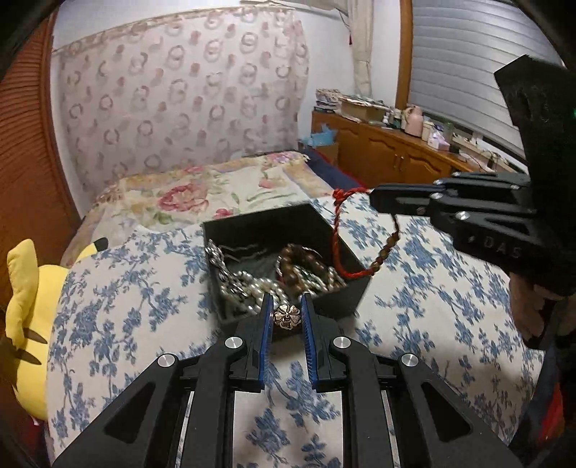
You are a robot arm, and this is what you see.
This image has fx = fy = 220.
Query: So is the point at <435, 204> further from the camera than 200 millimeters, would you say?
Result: no
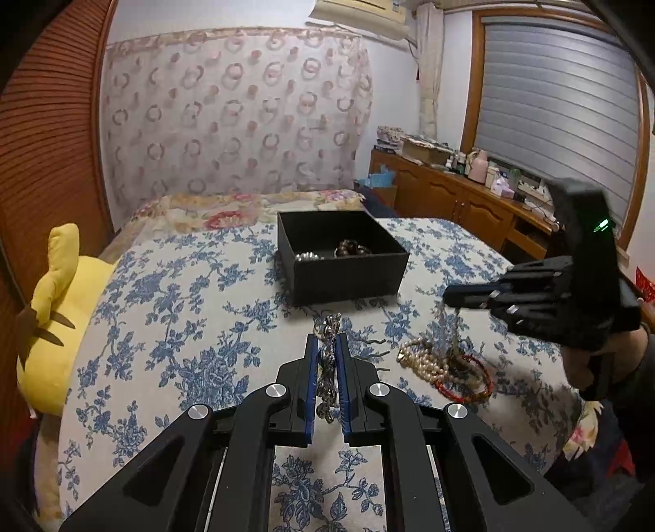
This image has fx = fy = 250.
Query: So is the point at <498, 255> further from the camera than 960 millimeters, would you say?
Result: no
